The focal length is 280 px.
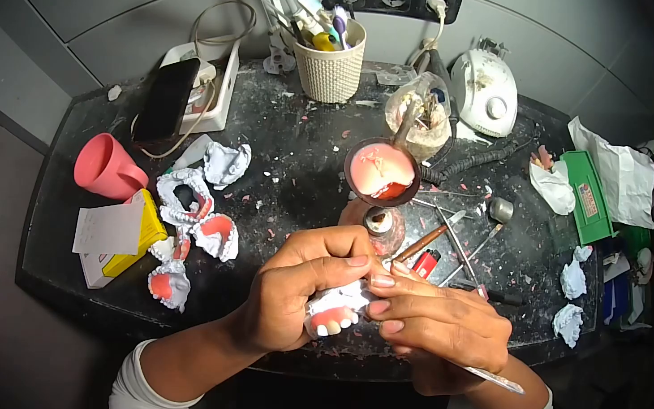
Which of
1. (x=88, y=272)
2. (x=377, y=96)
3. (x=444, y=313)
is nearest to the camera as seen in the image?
(x=444, y=313)

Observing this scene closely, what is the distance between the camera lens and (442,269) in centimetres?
33.1

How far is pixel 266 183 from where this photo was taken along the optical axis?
360 millimetres

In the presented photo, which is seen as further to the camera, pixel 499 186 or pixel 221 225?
pixel 499 186

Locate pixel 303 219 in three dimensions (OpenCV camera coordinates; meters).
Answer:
(-0.030, 0.019, 0.344)

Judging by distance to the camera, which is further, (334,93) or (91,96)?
(91,96)

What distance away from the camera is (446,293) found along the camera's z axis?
168 millimetres

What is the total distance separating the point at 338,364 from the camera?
0.941ft

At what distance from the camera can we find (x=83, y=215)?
0.30 metres

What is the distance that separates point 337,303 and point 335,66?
284 mm

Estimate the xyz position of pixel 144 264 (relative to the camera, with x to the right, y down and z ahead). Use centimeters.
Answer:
(-25.2, 8.1, 31.6)

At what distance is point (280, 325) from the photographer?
0.16 metres

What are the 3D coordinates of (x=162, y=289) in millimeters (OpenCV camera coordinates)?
(-204, 104, 287)

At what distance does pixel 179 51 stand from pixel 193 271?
0.39m

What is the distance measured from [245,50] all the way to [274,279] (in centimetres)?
43.3

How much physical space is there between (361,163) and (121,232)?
0.32 meters

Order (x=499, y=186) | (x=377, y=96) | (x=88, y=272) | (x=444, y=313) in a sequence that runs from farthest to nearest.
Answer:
(x=377, y=96) → (x=499, y=186) → (x=88, y=272) → (x=444, y=313)

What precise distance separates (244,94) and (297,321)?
0.37 m

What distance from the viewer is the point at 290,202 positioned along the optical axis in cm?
35.2

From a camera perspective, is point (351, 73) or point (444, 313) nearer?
point (444, 313)

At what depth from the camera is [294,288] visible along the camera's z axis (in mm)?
164

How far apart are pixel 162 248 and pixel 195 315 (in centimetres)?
10.1

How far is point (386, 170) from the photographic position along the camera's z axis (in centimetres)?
25.8
